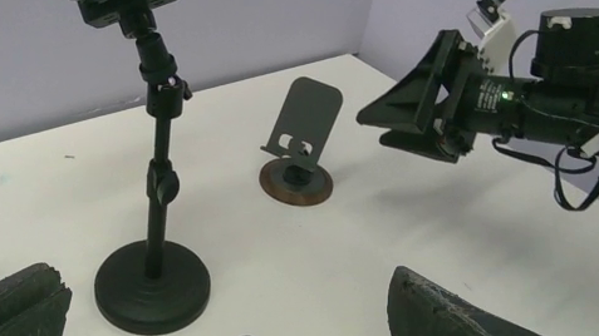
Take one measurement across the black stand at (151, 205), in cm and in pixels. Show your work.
Physical size ≈ 27.4 cm
Endpoints: (151, 11), (151, 334)
Apparent size = 334 − 11 = 323 px
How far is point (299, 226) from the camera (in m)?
0.631
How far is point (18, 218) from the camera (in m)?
0.595
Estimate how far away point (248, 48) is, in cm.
87.4
